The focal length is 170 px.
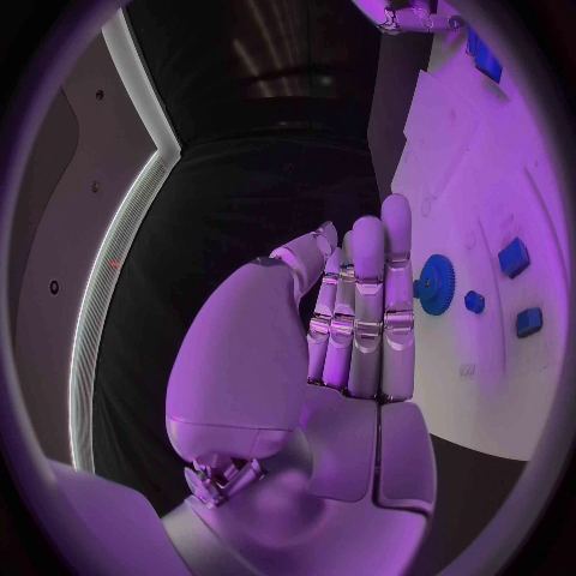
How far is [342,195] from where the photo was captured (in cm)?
82.6

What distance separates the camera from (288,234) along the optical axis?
2.551 ft

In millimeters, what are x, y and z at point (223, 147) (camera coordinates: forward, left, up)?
(1152, 579, 994)

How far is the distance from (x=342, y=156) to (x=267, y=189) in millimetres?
554

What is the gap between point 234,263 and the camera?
30.24 inches

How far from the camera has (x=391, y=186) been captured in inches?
11.67

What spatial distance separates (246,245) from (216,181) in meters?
0.569

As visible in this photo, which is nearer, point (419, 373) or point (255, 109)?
point (419, 373)

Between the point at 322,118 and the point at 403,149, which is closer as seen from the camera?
the point at 403,149

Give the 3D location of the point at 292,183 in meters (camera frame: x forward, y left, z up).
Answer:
(0.891, -0.013, 0.503)

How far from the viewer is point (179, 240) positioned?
0.872 m

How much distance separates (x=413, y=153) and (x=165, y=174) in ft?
6.195

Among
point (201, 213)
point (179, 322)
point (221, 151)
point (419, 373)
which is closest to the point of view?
point (419, 373)

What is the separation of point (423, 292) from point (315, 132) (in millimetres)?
1343

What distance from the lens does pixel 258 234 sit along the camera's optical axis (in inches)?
31.56

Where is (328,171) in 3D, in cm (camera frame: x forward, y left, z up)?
(89.8, -23.8, 58.7)

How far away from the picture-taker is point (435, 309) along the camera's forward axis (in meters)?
0.149

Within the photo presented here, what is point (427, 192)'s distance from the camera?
171 millimetres

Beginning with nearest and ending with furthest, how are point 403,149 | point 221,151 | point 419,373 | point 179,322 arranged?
point 419,373 < point 403,149 < point 179,322 < point 221,151

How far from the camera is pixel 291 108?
102.2 centimetres

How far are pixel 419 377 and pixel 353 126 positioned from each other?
1470 millimetres

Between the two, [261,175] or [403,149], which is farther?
[261,175]

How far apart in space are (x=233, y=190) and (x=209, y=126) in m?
0.909
